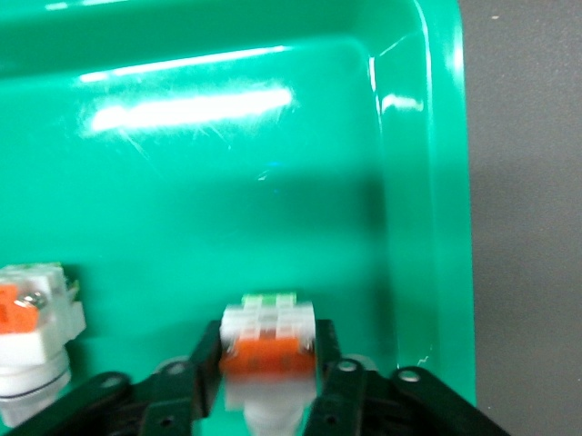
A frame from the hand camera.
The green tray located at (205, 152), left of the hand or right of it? For the green tray, it's left.
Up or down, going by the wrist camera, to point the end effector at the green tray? It's up.
